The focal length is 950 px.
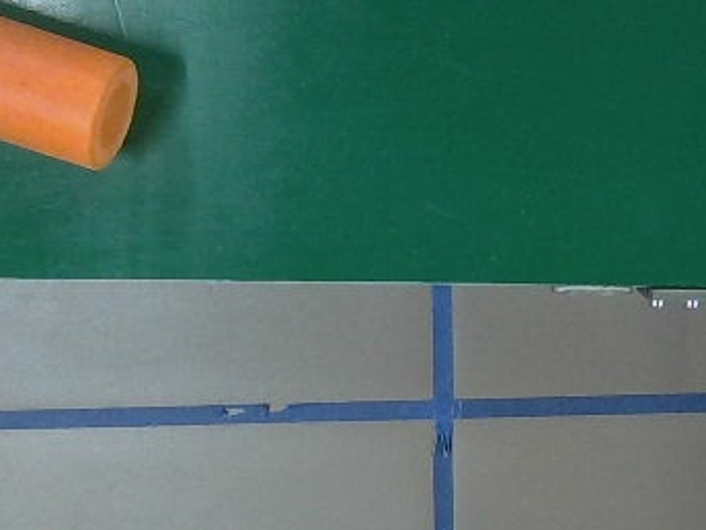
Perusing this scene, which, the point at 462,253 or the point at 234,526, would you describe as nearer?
the point at 462,253

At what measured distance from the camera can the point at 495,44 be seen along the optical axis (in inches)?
15.19

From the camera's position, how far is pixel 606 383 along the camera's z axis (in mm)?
474

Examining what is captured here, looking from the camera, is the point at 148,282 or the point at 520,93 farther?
the point at 148,282

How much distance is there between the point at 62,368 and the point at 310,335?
12.7cm

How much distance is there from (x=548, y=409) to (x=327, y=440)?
11.4 cm

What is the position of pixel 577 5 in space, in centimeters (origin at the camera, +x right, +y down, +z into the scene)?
(9.1, -10.5, 38.1)

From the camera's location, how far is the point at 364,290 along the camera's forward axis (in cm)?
47.6

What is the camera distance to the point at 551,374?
476 millimetres

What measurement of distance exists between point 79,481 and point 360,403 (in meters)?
0.151

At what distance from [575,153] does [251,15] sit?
0.473 ft

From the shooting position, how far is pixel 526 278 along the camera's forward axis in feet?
1.302

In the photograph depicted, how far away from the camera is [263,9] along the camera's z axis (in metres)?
0.392

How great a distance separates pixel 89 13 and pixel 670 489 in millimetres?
357

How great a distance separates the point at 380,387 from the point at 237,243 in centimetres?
12.3

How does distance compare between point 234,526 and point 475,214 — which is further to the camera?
point 234,526

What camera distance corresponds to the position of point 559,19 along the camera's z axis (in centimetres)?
38.2

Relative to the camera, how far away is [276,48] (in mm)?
394

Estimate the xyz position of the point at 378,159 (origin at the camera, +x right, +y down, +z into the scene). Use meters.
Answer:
(0.011, -0.044, 0.396)

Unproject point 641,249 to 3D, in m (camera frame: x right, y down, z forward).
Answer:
(0.121, -0.006, 0.392)

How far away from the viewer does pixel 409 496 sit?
1.614ft
